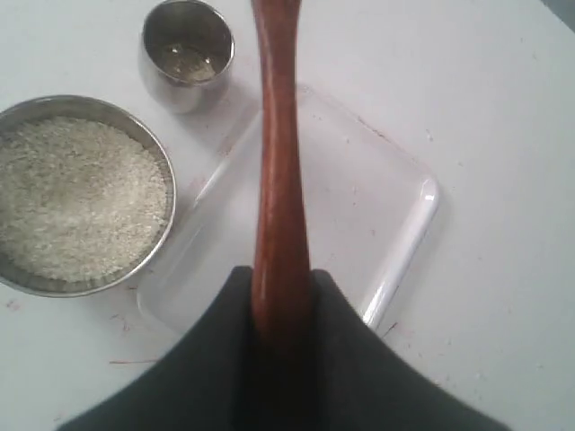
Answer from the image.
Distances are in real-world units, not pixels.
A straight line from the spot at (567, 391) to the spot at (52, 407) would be forty-seven centimetres long.
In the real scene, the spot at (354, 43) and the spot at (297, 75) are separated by eight centimetres, point to point.
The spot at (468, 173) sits forty-eight centimetres from the camera.
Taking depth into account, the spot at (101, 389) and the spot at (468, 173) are forty centimetres apart.
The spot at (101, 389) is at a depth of thirty-five centimetres.
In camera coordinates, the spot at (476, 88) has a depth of fifty centimetres.
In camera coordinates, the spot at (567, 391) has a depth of forty-four centimetres.
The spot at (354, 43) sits forty-eight centimetres from the camera.
